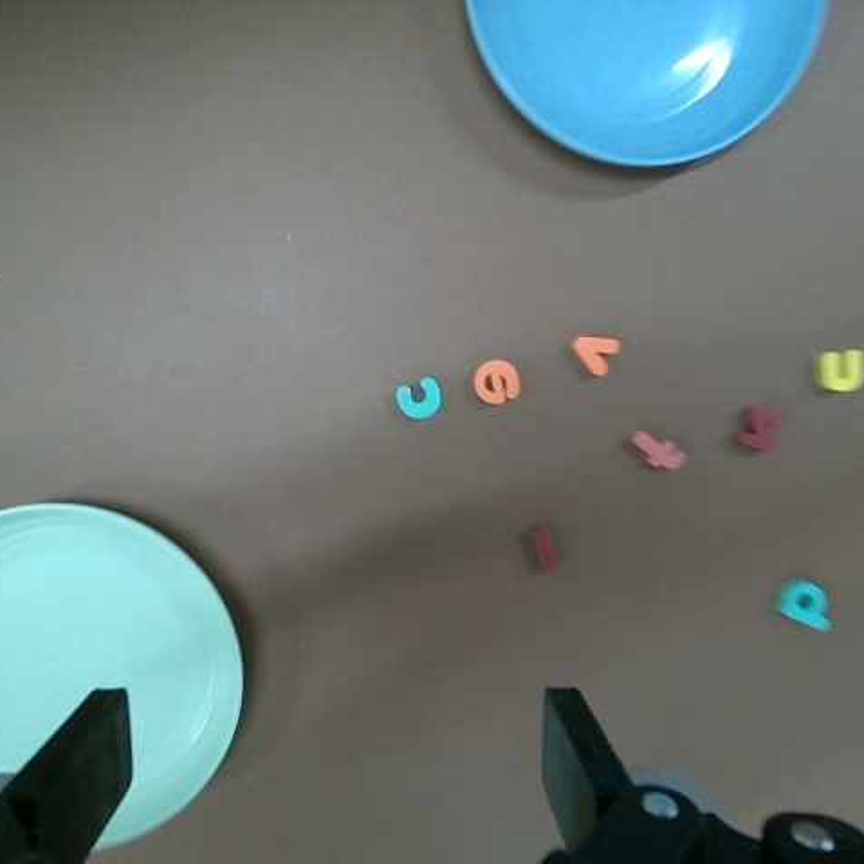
Prompt: Fingertips to the green plate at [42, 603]: how far?
Options: 7.5 centimetres | 3.8 centimetres | 14.7 centimetres | 28.9 centimetres
Response: 28.9 centimetres

